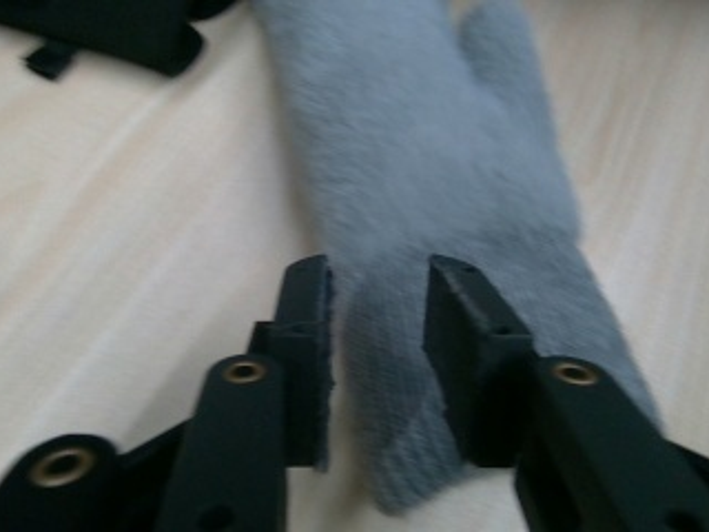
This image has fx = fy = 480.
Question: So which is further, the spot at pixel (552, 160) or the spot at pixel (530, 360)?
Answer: The spot at pixel (552, 160)

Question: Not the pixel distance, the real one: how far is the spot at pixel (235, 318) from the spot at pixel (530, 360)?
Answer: 0.098 m

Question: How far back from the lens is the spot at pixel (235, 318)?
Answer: 0.148 m

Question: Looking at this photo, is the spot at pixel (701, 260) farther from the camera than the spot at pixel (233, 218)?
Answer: Yes

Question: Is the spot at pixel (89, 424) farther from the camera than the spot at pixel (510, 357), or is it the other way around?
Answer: The spot at pixel (89, 424)

